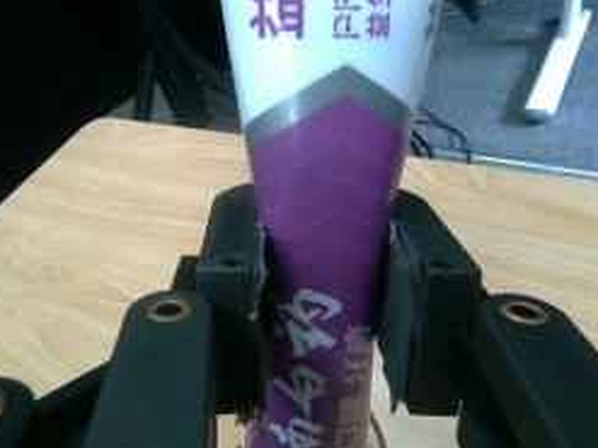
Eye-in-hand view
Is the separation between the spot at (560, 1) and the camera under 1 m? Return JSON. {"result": false}
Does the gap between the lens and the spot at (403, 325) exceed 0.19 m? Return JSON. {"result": false}
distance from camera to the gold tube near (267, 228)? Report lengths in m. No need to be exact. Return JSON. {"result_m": null}
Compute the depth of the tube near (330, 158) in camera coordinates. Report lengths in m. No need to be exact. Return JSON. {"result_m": 0.08}
